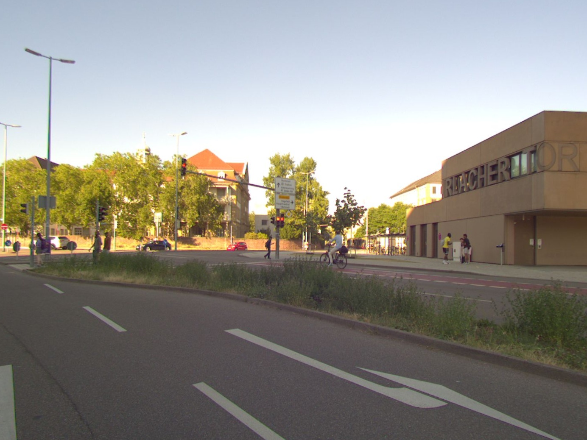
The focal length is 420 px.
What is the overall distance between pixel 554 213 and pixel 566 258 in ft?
15.0

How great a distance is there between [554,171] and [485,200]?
585 centimetres

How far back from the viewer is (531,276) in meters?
18.7

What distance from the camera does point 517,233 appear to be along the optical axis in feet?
77.7

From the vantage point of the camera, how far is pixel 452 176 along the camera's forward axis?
1214 inches

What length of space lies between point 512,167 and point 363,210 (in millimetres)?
13194

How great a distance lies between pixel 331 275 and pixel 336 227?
32922mm

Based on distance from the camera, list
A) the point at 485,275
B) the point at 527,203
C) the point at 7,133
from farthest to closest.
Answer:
the point at 7,133
the point at 527,203
the point at 485,275

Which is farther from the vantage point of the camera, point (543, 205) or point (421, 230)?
point (421, 230)

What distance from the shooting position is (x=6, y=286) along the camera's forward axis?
14.0 m

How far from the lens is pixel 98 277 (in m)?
15.4

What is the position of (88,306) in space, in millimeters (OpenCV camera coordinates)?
(-4605, 1902, 9571)

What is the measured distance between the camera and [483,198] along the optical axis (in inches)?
1032

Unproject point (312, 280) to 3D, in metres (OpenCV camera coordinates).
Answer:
(0.45, 1.34, 9.56)

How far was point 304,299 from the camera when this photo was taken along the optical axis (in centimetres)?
840

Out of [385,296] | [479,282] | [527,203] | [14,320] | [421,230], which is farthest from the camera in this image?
[421,230]

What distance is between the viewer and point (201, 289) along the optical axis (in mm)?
11452

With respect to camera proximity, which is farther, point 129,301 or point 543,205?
point 543,205

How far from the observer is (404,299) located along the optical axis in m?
8.28

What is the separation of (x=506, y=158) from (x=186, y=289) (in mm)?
20017

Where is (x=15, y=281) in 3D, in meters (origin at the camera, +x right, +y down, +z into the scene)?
(-10.27, 2.22, 15.83)

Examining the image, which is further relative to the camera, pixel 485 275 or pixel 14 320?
pixel 485 275

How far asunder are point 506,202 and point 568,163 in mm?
3941
